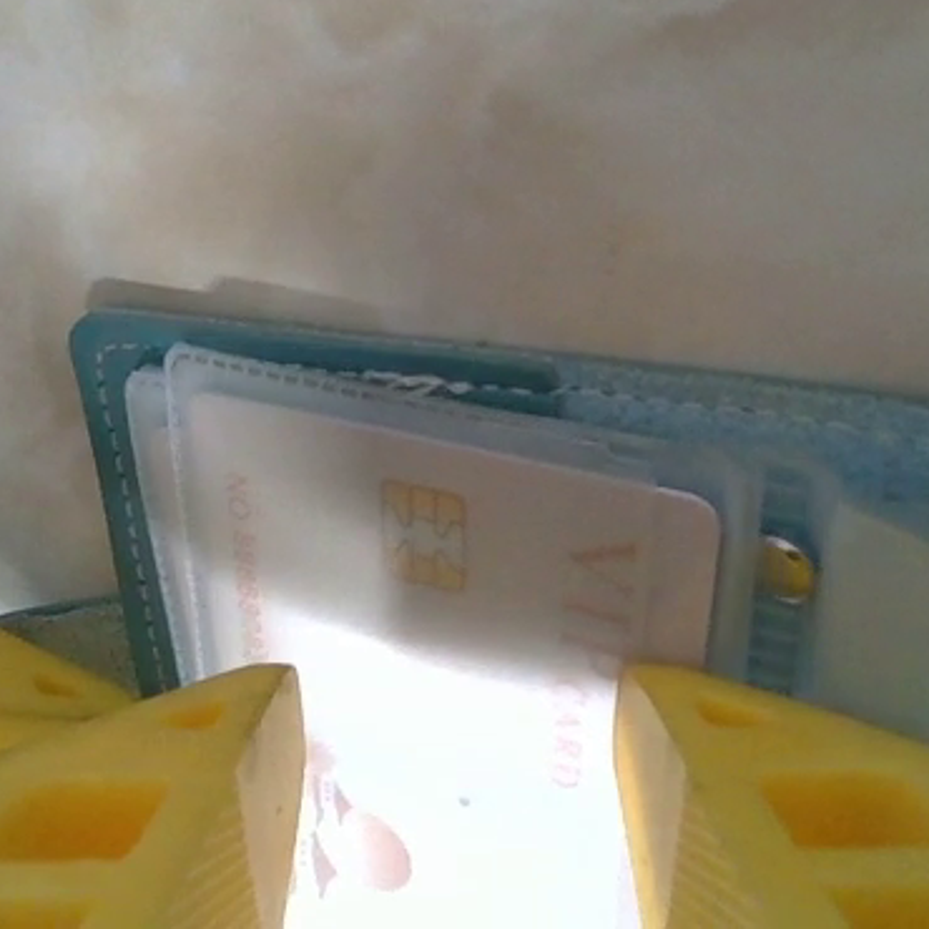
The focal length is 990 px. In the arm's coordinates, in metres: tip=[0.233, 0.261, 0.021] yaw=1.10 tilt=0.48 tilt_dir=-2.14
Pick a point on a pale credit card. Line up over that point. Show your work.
Pale credit card: pixel (458, 591)
Going straight down, the gripper lands at: (492, 668)
Error right in the image ≈ -0.004 m
Error up in the image ≈ 0.008 m
Image right, in the arm's axes = (cos(yaw), sin(yaw)) = (cos(1.10), sin(1.10)) = (0.454, 0.891)
Image up, in the arm's axes = (-sin(yaw), cos(yaw)) = (-0.891, 0.454)
Move = error right × image right + error up × image up = -0.004 × (0.454, 0.891) + 0.008 × (-0.891, 0.454) = (-0.009, 0.000) m
Goal = tip + move = (0.233, 0.261) + (-0.009, 0.000) = (0.224, 0.261) m
Distance to move = √((-0.009)² + 0.000²) = 0.009 m
Lined up to begin with (within 0.02 m)? 0.009 < 0.02, so yes
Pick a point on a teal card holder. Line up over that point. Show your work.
Teal card holder: pixel (116, 453)
Going straight down, the gripper lands at: (492, 668)
Error right in the image ≈ -0.049 m
Error up in the image ≈ 0.011 m
Image right, in the arm's axes = (cos(yaw), sin(yaw)) = (cos(1.10), sin(1.10)) = (0.454, 0.891)
Image up, in the arm's axes = (-sin(yaw), cos(yaw)) = (-0.891, 0.454)
Move = error right × image right + error up × image up = -0.049 × (0.454, 0.891) + 0.011 × (-0.891, 0.454) = (-0.032, -0.039) m
Goal = tip + move = (0.233, 0.261) + (-0.032, -0.039) = (0.201, 0.222) m
Distance to move = √((-0.032)² + (-0.039)²) = 0.050 m
Lined up to begin with (within 0.02 m)? 0.050 ≥ 0.02, so no
